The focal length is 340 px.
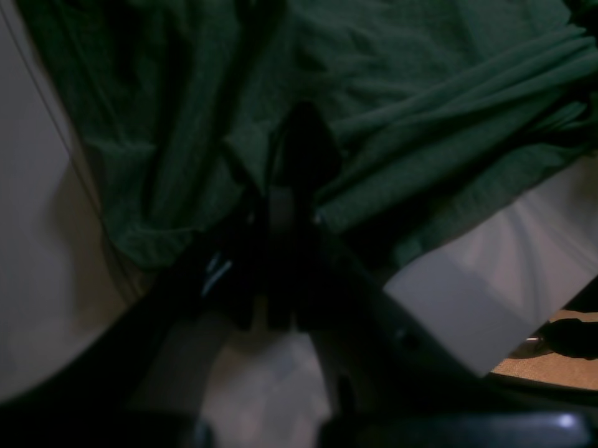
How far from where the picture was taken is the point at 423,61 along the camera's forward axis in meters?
0.261

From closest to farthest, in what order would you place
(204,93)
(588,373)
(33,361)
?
(33,361)
(204,93)
(588,373)

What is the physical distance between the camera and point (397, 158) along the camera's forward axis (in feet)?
0.713

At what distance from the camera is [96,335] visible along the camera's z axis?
15.9 centimetres

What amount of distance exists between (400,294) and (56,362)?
188 millimetres

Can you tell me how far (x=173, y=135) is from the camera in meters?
0.190

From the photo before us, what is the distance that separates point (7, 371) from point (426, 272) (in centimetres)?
23.3

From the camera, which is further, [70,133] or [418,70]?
[418,70]

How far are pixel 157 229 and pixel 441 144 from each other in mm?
184

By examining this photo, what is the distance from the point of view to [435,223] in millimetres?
223

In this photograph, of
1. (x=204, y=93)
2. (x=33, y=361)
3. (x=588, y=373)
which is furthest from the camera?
(x=588, y=373)

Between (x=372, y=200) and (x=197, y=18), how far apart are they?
157 millimetres

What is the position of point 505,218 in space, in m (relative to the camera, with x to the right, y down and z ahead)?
(0.148, -0.004, 0.254)

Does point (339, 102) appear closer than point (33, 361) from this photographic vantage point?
No

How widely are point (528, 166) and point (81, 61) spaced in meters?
0.300

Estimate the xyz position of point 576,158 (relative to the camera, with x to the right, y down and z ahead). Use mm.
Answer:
(217, -52, 279)

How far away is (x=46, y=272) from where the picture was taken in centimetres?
15.8

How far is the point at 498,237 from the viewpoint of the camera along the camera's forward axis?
24.9cm

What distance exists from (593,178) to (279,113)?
26.4cm

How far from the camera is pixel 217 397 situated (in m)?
0.170

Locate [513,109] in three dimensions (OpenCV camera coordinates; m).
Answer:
(0.149, -0.080, 0.247)

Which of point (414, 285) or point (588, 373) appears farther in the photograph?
point (588, 373)

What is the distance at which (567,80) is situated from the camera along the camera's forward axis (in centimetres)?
26.0
